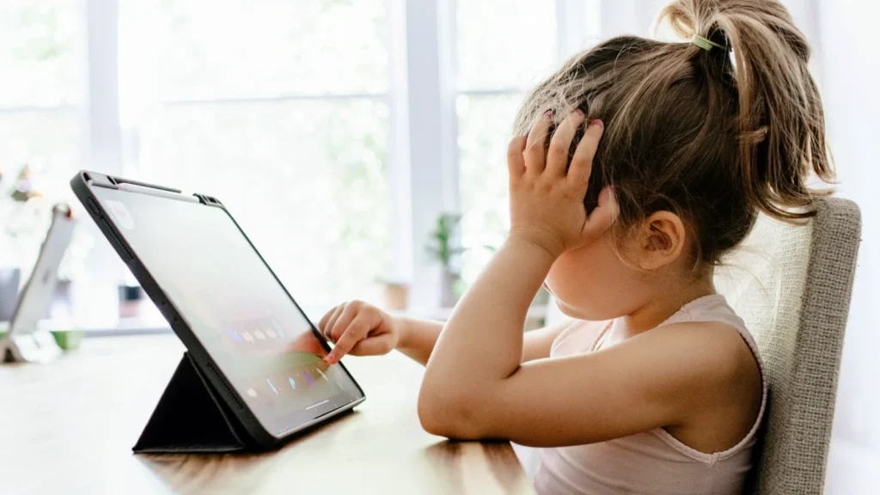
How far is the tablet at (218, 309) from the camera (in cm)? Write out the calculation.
Edges: (85, 170), (268, 448)
Physical size ≈ 29.5 cm
Apparent size = √((268 - 85)² + (448 - 170)²) = 333 px
Focal length ≈ 780 px
Distance = focal length × physical size / apparent size = 780 × 29.5 / 333 = 69.1 cm
